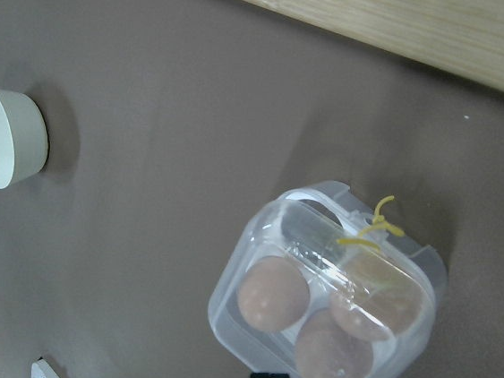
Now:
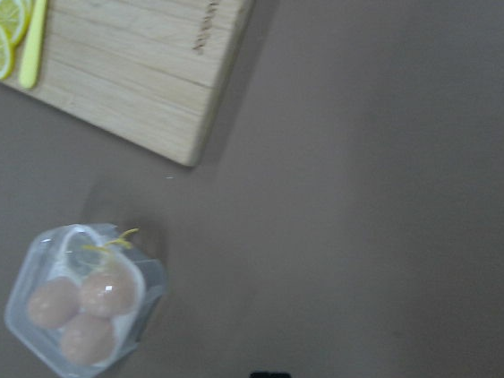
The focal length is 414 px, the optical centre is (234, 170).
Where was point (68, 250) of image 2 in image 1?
[283, 221]
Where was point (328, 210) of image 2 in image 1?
out of view
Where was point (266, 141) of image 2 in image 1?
out of view
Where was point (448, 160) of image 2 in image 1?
out of view
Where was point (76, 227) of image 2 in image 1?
[303, 193]
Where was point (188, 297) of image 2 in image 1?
[491, 310]
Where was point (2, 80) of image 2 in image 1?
out of view
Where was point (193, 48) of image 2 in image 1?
out of view
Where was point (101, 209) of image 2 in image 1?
[323, 159]
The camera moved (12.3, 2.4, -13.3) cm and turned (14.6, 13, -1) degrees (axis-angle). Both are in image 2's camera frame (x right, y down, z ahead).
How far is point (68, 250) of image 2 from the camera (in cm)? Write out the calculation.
In image 1: (283, 221)
Lens distortion: small
Without the rotation = (283, 221) rotated by (-14.6, -13, 1) degrees = (186, 335)
Parallax in x = 186 - 68 = 118 px
Pixels from centre = 186 - 234 = -48 px
Depth = (focal length · move right - pixels from centre · move ahead) / parallax = (414 · 12.3 - (-48) · (-13.3)) / 118 = (5092.2 - 638.4) / 118 = 4453.8 / 118 = 37.7 cm
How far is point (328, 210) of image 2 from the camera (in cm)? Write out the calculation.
In image 1: out of view, so can't triangulate
Depth by eye ≈ 29.6 cm
